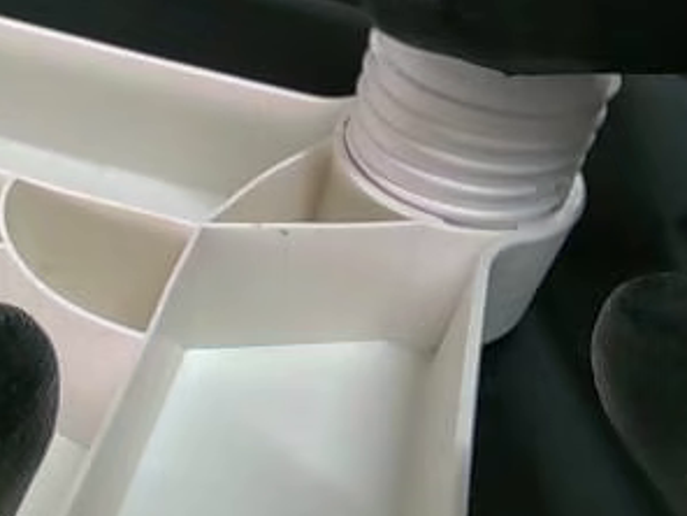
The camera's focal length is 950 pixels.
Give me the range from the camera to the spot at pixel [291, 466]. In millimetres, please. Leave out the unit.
172
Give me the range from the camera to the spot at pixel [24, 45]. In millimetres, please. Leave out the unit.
205
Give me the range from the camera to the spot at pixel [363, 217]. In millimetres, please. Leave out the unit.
198
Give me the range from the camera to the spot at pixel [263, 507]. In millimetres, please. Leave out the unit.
164
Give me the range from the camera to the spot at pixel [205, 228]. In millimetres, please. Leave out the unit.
175
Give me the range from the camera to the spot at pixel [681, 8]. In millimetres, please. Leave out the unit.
145
